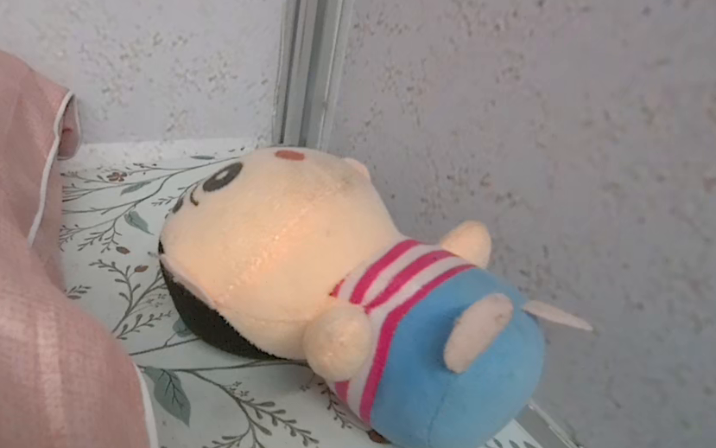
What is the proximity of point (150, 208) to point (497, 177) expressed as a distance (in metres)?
0.224

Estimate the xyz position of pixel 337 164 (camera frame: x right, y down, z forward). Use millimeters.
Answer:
(-12, -24, 272)

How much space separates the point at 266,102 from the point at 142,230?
0.681 feet

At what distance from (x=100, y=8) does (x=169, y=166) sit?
0.400 feet

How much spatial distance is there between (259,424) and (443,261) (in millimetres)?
104

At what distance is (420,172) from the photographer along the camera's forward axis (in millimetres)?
444

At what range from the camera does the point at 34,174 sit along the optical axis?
31.2 cm

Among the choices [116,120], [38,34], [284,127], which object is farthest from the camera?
[284,127]

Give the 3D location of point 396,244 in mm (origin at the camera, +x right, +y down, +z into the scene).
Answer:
(13, 9, 266)

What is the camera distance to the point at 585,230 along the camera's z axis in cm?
34.9

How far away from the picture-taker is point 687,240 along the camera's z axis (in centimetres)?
31.0

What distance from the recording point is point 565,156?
35.5cm

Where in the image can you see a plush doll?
(354, 304)

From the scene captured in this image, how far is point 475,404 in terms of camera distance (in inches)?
8.98

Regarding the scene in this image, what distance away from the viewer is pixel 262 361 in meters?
0.292

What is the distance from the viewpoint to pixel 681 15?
305 millimetres

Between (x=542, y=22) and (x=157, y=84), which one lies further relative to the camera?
(x=157, y=84)

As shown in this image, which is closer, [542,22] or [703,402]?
[703,402]
